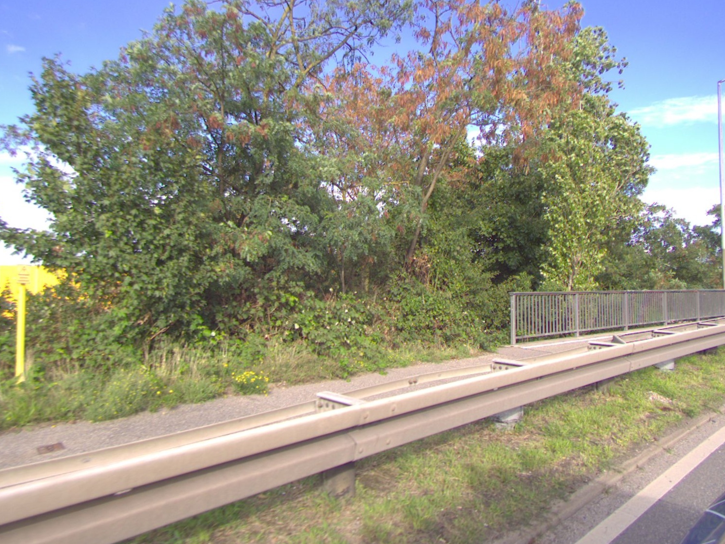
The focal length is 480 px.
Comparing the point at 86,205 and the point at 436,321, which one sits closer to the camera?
the point at 86,205

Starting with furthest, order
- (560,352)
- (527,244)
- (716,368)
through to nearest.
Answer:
(527,244) > (560,352) > (716,368)

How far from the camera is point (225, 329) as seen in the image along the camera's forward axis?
709cm

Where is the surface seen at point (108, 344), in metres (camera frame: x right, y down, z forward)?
(-2.95, 0.82, 5.45)

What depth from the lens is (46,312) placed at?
244 inches

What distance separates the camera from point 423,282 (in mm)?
10172

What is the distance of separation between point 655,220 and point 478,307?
1140 centimetres

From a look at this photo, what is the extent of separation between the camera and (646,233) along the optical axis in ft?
65.0

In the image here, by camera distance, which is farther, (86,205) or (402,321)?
(402,321)

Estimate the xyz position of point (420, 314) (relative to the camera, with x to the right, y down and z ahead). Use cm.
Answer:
(113, 82, 969)

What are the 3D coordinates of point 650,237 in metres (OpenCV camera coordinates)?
(11.58, -1.34, 20.30)

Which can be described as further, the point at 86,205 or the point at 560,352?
the point at 560,352

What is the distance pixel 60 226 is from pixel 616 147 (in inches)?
506

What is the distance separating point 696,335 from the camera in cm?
691

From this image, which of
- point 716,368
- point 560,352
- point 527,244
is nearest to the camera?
point 716,368

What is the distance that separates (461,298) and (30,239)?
8.12 m

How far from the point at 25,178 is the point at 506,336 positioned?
27.9ft

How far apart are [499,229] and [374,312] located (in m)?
8.44

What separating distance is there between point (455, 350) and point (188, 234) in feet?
16.3

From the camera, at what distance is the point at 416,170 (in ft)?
36.6

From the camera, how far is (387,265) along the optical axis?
10958mm

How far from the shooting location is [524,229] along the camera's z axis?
15829 millimetres

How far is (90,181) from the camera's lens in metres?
5.56
